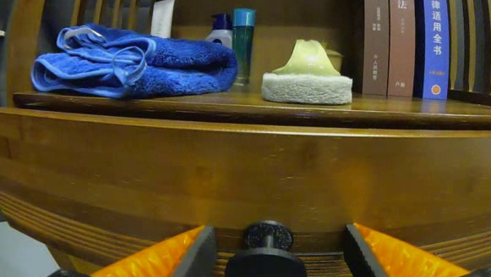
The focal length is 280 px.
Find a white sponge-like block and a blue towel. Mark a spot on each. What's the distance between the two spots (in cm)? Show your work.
White sponge-like block: at (308, 89), depth: about 19.4 cm
Blue towel: at (177, 63), depth: about 22.8 cm
Gap in the image plane: about 11.5 cm
Depth gap = 22.8 - 19.4 = 3.4 cm
Straight-line distance = sqrt(gap in the image plane^2 + depth gap^2) = sqrt(11.5^2 + 3.4^2) = 12.0 cm
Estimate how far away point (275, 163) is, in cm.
13.8
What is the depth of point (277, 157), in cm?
13.8
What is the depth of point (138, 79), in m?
0.168
